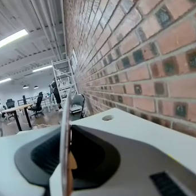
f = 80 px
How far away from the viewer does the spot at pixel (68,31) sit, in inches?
48.6
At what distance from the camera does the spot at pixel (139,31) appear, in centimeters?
23.4
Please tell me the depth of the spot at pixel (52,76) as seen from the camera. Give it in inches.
138.9
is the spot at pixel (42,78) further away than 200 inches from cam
no
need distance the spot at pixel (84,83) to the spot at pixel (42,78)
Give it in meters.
3.265
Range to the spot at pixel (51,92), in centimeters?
327.4
